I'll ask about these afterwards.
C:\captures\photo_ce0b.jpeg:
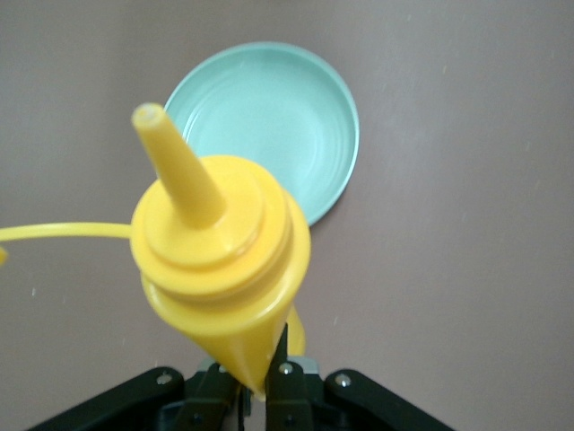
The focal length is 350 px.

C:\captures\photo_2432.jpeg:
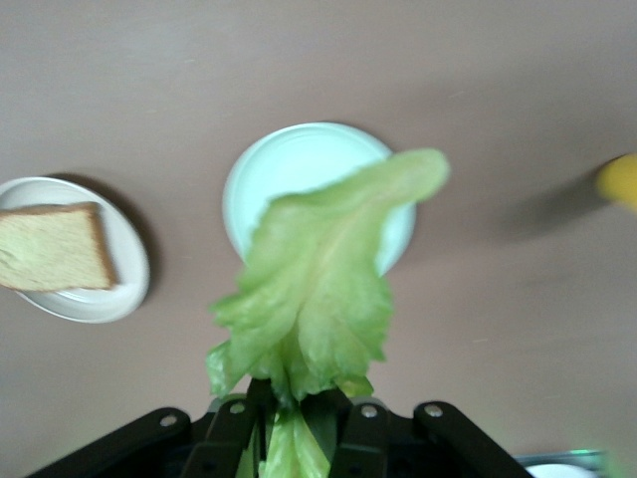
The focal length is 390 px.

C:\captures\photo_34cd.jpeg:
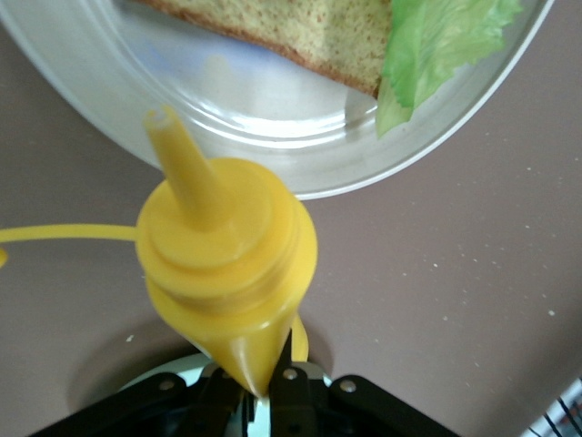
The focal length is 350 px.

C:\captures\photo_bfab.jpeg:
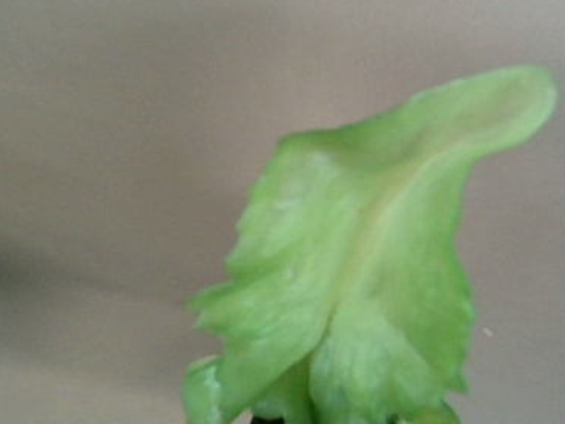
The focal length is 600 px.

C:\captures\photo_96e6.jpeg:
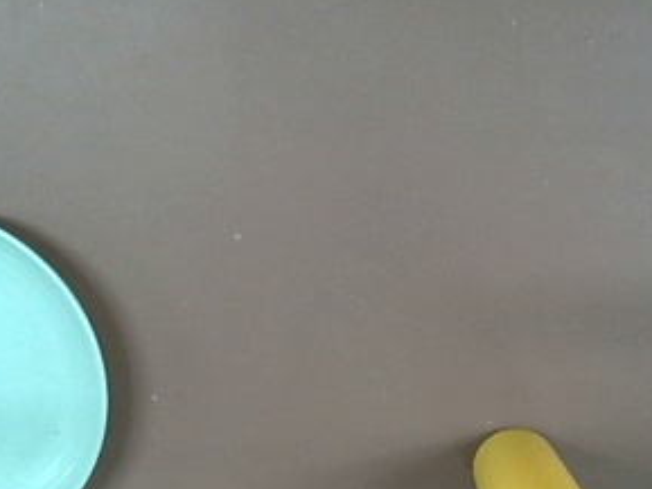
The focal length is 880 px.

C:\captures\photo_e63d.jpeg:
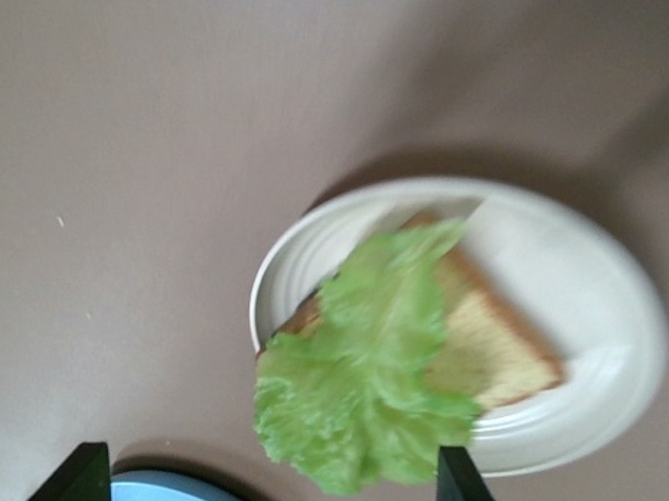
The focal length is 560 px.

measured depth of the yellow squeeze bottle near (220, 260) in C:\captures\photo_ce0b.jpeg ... 7 centimetres
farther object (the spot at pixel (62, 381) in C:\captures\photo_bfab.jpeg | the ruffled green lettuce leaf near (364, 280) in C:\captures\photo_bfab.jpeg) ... the spot at pixel (62, 381) in C:\captures\photo_bfab.jpeg
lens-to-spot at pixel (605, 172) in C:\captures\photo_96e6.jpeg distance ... 46 centimetres
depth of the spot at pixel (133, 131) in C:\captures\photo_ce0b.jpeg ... 38 centimetres
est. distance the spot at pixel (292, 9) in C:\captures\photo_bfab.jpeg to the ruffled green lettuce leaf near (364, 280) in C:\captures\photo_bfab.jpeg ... 9 centimetres
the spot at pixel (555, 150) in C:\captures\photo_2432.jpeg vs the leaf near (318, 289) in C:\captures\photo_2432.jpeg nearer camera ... the leaf near (318, 289) in C:\captures\photo_2432.jpeg
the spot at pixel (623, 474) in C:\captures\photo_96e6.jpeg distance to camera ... 48 centimetres
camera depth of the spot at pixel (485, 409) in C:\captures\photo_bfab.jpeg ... 24 centimetres
